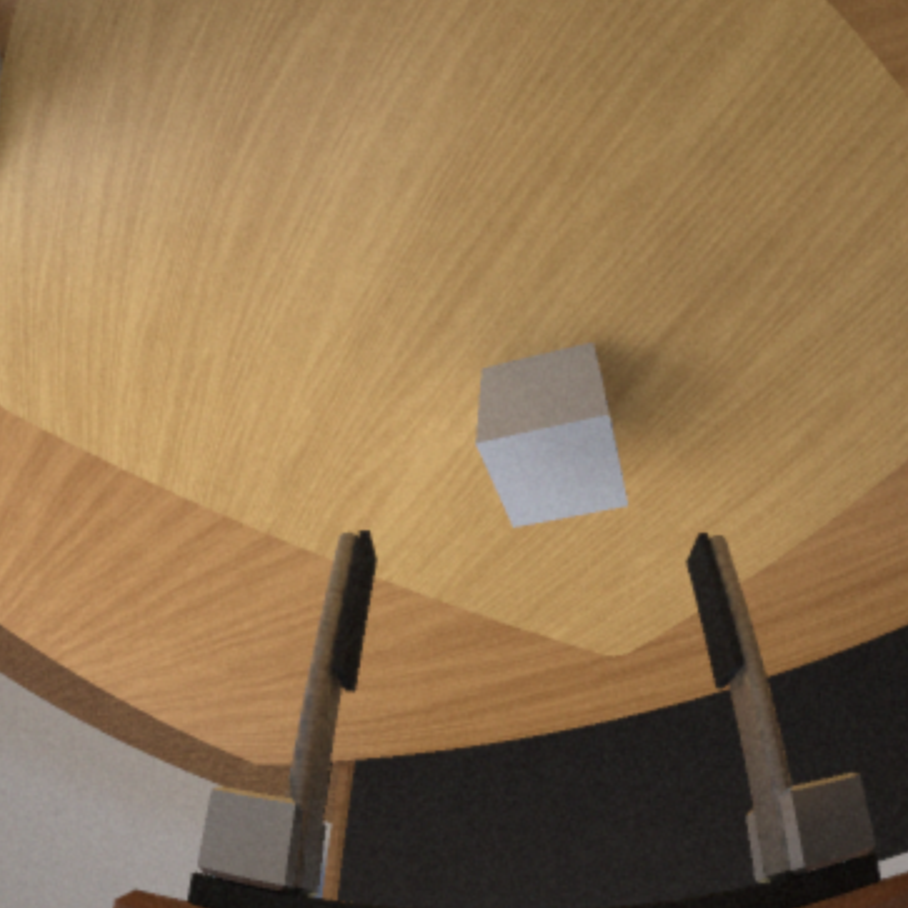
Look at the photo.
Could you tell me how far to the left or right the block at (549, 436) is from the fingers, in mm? 6 millimetres to the right
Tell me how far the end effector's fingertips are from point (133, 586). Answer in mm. 322 millimetres
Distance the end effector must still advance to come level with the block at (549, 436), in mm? 45 millimetres
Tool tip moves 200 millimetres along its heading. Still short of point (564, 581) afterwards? no
